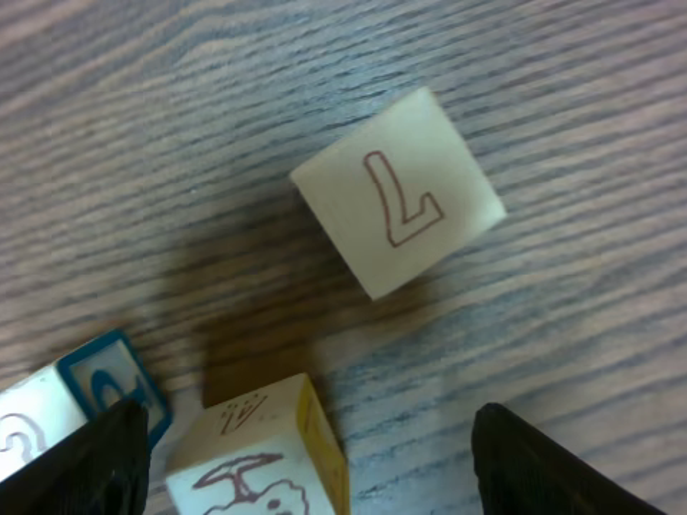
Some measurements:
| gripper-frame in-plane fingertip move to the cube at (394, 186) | Right 1.3 centimetres, then up 4.7 centimetres. |
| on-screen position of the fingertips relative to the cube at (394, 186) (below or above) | Below. |
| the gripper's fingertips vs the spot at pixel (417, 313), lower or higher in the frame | Lower. |
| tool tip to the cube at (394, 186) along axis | 1.0 centimetres. |
